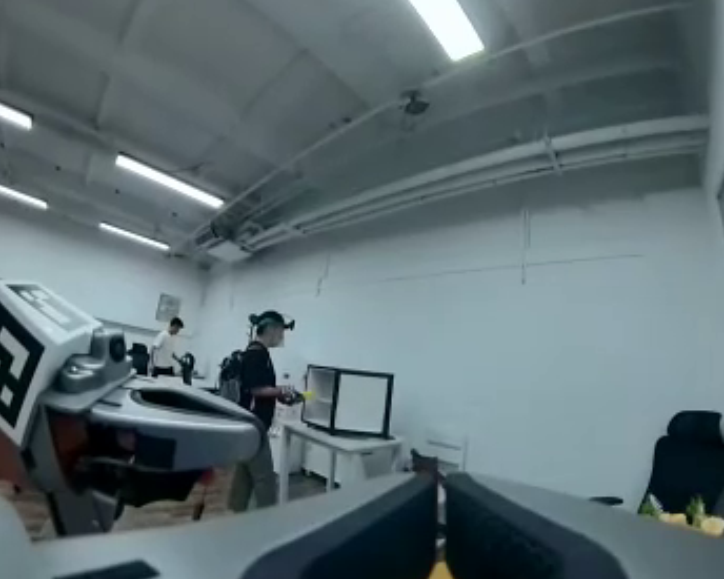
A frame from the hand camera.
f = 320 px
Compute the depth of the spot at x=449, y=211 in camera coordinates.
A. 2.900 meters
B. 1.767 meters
A. 2.900 meters
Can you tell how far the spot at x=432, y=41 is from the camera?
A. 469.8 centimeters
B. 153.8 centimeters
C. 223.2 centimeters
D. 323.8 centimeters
C. 223.2 centimeters
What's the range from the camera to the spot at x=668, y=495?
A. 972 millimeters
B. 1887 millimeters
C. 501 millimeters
A. 972 millimeters
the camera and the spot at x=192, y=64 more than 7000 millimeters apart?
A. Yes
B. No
B. No
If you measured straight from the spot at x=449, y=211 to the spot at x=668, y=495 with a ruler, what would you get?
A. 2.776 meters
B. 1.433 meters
A. 2.776 meters
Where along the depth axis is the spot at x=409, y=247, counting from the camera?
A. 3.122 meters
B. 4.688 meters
A. 3.122 meters
